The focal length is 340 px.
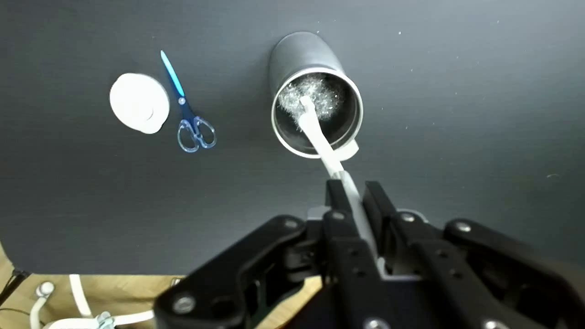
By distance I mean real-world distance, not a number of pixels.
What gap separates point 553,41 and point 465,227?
55.2cm

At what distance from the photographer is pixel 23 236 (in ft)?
2.08

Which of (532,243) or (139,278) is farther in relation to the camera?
(139,278)

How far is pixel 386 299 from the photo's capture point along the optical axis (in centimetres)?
7.7

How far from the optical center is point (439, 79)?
1.731 feet

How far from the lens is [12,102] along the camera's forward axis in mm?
516

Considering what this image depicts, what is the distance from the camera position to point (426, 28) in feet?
1.61

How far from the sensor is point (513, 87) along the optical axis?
0.54 metres

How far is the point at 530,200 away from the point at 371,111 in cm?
37.7

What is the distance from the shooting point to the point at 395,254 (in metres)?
0.13

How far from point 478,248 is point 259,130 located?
46.6cm

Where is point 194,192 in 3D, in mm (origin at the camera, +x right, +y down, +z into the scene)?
(-180, 47, 604)

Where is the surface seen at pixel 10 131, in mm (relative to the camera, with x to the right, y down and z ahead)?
(-454, -56, 537)

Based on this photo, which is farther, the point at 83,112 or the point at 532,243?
the point at 532,243

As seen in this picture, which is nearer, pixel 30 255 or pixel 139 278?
pixel 30 255

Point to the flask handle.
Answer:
[348, 151]

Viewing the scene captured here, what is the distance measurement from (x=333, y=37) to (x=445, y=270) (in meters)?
0.46

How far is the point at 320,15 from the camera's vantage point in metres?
0.48
